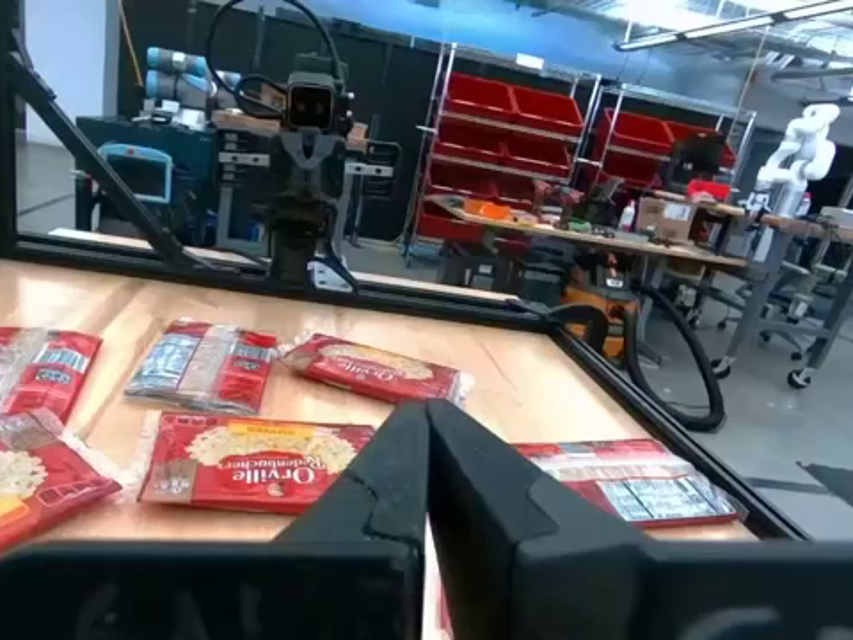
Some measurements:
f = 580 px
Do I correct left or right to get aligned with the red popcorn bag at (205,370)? left
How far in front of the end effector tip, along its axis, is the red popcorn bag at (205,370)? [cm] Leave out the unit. 35.9
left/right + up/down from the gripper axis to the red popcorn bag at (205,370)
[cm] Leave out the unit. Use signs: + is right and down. (-14.8, 15.9)
